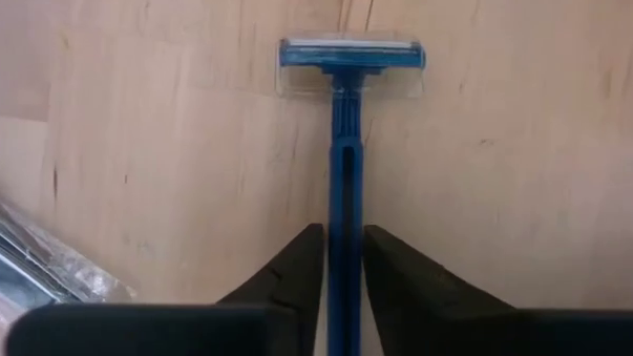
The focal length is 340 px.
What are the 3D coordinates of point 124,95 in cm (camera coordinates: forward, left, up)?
(11.2, 6.3, 2.7)

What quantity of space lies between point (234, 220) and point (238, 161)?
0.77 inches

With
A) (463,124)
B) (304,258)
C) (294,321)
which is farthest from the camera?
(463,124)

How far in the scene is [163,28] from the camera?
0.365 ft

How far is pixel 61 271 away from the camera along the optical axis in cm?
11.5

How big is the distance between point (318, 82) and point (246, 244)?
0.058 m

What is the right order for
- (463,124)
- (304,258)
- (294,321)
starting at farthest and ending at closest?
(463,124), (304,258), (294,321)

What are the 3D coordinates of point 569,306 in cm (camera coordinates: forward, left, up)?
(11.2, -8.4, -4.2)

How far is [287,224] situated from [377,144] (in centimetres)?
3.9

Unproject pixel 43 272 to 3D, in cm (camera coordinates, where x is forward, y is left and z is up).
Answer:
(11.4, 9.2, -3.2)

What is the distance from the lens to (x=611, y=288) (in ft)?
0.364

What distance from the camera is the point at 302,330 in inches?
2.58

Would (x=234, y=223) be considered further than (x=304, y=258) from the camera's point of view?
Yes

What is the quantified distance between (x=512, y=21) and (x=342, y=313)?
106mm

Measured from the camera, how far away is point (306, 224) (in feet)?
0.370

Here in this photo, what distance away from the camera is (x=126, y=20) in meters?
0.111

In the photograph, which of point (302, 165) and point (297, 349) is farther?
point (302, 165)

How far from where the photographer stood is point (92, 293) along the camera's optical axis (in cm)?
11.5

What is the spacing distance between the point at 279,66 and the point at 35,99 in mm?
83

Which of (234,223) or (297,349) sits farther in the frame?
(234,223)

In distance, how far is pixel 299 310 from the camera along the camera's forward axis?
6.1 centimetres

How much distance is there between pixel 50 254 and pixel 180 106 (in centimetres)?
6.7

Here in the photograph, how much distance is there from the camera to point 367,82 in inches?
4.33
